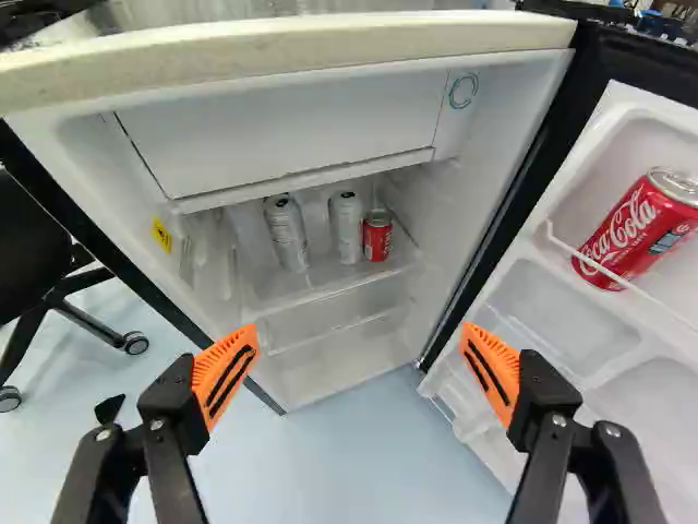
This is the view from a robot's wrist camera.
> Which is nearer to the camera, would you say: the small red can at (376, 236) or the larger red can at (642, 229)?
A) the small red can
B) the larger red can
B
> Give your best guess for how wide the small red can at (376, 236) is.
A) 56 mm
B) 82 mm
A
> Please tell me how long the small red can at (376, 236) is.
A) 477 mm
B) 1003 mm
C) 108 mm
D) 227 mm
C
